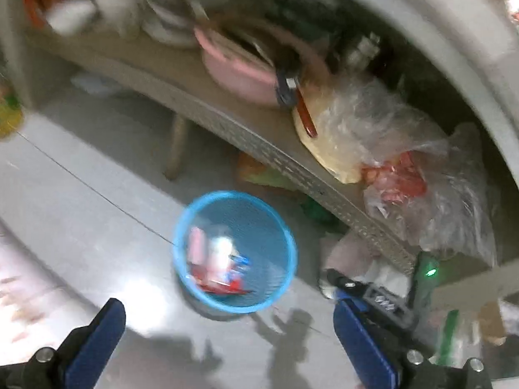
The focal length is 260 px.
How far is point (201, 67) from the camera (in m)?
0.461
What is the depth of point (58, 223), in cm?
61.4
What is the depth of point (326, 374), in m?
0.688
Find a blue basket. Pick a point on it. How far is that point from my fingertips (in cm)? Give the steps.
Where the fingertips would meet: pixel (225, 296), depth ≈ 13.1 cm
Blue basket: pixel (262, 236), depth ≈ 59.8 cm
Ahead = object depth - fingertip depth = 59.8 - 13.1 = 46.7 cm
Right of the fingertips ≈ 8.6 cm
Down from the fingertips ≈ -1.9 cm
Straight-line distance = sqrt(ahead^2 + right^2 + down^2) = sqrt(46.7^2 + 8.6^2 + (-1.9)^2) = 47.5 cm
